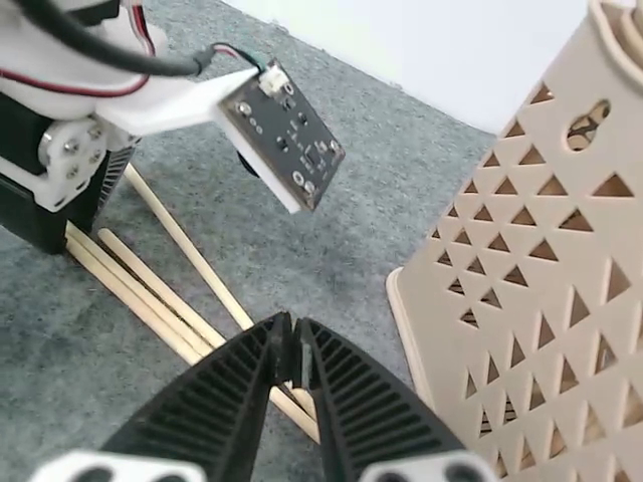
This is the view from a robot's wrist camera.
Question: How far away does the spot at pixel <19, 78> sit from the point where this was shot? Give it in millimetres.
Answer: 117

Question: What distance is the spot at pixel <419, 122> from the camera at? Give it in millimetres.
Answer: 390

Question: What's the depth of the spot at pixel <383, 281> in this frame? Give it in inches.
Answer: 10.2

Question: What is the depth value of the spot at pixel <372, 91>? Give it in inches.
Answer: 15.6

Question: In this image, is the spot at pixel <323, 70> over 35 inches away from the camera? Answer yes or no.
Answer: No.

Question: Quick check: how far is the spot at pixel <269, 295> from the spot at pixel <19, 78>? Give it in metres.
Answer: 0.138

